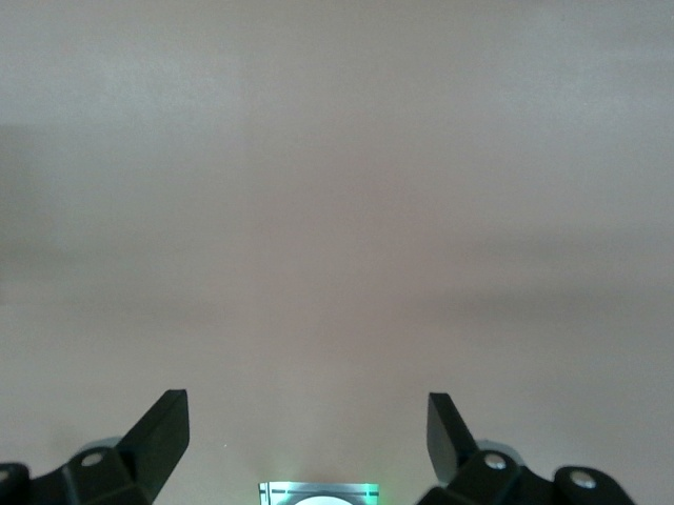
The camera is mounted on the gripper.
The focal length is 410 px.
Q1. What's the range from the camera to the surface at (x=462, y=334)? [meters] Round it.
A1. ~0.59 metres

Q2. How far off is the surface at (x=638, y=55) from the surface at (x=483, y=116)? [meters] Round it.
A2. ~0.19 metres

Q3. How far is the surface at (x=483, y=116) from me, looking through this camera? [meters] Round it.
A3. ~0.51 metres

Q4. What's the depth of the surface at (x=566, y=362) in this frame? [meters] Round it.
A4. ~0.59 metres

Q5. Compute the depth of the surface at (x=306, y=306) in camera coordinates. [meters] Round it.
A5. ~0.58 metres

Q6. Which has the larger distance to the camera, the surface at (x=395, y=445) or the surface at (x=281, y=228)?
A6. the surface at (x=395, y=445)

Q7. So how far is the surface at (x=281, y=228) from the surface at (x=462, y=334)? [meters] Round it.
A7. ~0.30 metres

